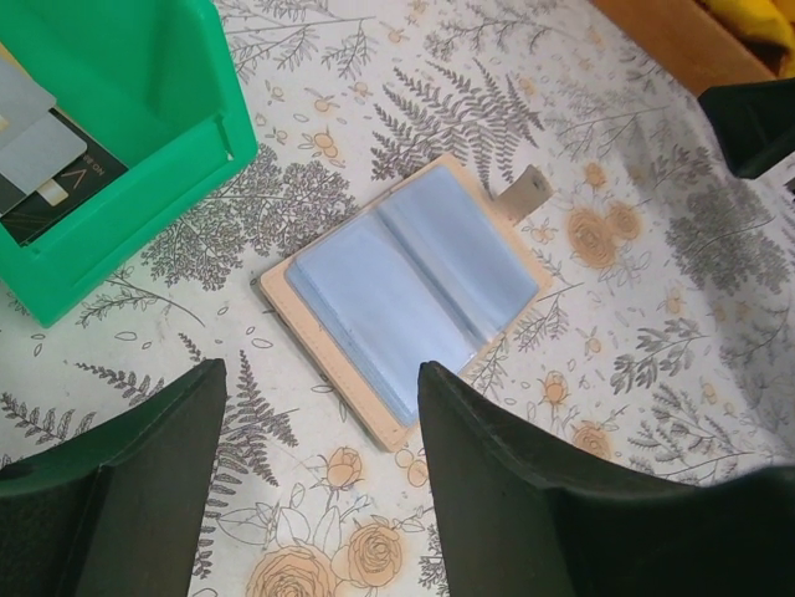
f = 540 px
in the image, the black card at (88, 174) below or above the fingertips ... above
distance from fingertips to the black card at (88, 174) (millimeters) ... 154
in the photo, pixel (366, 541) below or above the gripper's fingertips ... below
